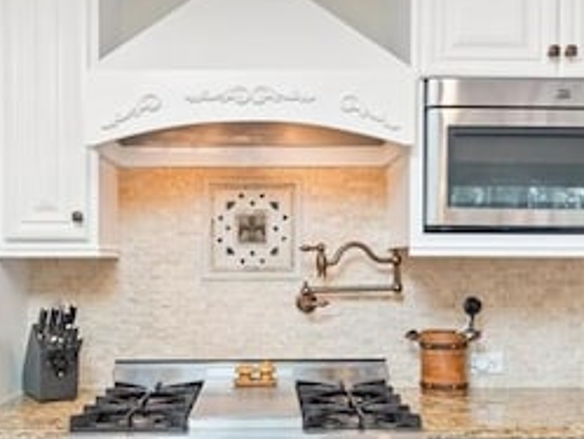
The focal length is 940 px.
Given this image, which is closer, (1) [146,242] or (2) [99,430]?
(2) [99,430]

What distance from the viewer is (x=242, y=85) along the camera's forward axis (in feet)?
8.79

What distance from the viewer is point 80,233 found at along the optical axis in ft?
9.25

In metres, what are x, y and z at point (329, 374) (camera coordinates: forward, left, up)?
(3.16, -0.13, -0.52)

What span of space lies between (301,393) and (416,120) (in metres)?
0.89

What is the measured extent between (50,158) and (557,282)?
1.73 m

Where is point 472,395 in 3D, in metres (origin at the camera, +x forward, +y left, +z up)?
(3.03, -0.58, -0.57)

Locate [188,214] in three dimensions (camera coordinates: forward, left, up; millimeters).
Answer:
(3205, 352, 13)

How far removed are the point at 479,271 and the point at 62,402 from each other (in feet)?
4.76

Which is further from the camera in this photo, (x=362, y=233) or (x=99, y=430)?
(x=362, y=233)

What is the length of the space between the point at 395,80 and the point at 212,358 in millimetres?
1121

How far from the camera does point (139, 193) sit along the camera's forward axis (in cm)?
320

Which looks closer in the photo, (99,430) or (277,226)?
(99,430)

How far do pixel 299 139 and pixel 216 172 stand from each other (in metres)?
0.33

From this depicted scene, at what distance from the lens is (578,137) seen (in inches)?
109

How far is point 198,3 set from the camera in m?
2.88

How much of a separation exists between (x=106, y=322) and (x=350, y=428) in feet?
3.56

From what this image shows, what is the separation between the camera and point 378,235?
3.21 metres

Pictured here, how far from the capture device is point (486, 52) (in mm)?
2763

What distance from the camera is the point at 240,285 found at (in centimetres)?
319

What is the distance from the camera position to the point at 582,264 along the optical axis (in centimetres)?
324
